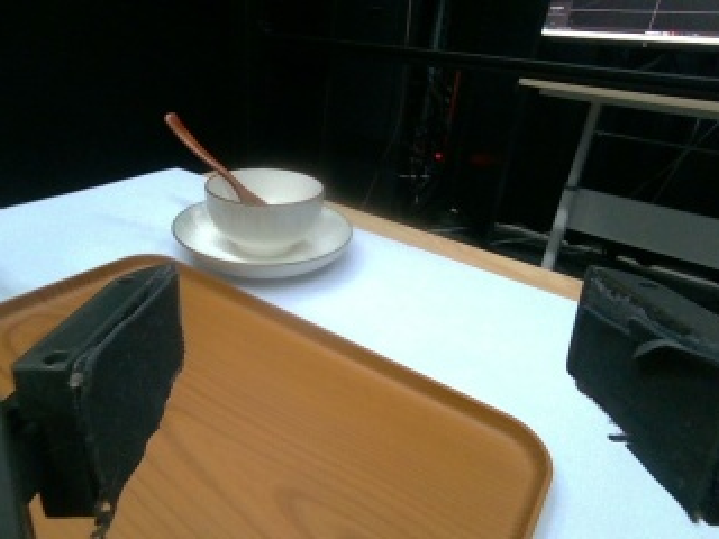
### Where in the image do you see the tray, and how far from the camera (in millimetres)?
<302, 414>, 299 mm

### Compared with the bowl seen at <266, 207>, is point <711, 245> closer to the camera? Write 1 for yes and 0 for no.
0

